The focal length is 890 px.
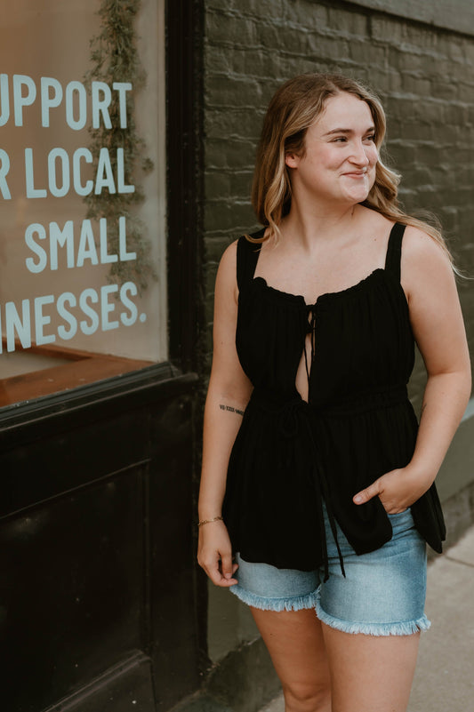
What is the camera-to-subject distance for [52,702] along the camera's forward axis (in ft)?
9.12

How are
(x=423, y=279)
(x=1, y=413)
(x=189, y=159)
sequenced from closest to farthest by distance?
(x=423, y=279), (x=1, y=413), (x=189, y=159)

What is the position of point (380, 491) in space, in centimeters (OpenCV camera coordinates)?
(34, 32, 210)

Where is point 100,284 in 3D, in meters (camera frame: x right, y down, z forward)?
(-0.45, -0.24, 2.93)

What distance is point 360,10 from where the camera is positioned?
379cm

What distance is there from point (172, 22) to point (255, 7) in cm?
36

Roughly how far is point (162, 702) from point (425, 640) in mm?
1370

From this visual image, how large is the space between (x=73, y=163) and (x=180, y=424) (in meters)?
0.98

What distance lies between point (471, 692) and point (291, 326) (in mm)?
2176

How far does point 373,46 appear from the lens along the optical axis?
3947 mm

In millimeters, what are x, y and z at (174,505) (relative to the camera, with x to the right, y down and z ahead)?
(-223, 536, 3176)

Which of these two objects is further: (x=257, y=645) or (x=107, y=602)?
(x=257, y=645)

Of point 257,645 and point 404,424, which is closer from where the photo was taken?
point 404,424

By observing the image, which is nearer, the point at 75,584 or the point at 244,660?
the point at 75,584

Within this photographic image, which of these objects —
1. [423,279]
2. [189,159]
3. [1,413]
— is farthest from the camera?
[189,159]

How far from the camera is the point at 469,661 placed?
12.4 feet

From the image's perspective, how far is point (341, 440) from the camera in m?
2.11

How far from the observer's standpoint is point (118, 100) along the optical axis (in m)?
2.91

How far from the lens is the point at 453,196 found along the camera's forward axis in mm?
4734

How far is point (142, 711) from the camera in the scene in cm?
309

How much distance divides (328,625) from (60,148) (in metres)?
1.60

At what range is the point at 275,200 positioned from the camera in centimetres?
229

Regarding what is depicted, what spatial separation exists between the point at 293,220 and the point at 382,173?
26 cm
